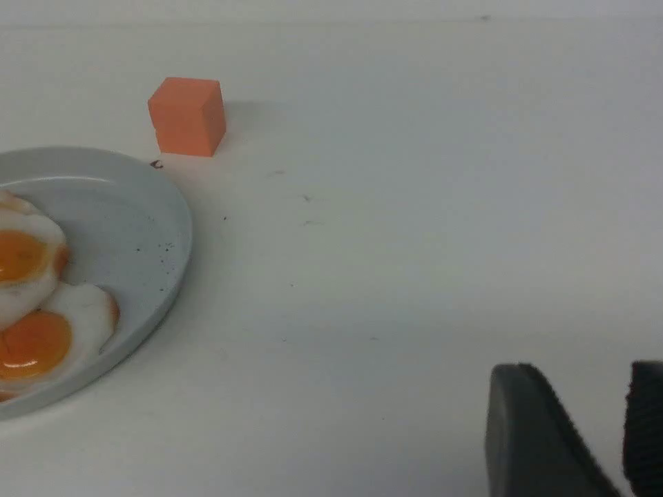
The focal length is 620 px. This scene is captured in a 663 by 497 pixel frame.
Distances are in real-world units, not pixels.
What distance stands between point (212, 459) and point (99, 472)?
0.045 metres

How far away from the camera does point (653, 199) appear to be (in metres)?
0.360

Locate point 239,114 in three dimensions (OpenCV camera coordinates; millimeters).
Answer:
(-65, -94, 442)

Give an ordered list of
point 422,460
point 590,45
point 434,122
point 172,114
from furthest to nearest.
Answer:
point 590,45 → point 434,122 → point 172,114 → point 422,460

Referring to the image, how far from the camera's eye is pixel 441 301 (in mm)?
311

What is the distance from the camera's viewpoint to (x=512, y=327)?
0.298 meters

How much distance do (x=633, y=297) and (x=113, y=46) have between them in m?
0.435

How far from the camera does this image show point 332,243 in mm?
344

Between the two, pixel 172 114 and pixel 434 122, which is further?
pixel 434 122

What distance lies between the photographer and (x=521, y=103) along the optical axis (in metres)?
0.440

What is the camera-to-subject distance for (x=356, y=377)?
280 millimetres

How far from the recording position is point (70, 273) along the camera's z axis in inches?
13.01

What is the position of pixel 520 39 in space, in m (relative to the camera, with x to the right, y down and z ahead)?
(0.152, -0.168, 0.509)

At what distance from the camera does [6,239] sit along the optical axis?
32.3cm

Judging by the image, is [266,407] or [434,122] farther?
[434,122]

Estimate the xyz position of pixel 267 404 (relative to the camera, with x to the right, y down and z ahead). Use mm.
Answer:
(-28, 68, 271)

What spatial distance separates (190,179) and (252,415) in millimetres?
176

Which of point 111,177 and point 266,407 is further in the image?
point 111,177

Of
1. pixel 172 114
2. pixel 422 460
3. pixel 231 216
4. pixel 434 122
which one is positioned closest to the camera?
pixel 422 460

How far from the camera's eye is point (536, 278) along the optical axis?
32.0cm

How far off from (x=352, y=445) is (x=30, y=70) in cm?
40.7

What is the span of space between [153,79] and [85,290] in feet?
0.738

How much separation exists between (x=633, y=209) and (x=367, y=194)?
151 millimetres
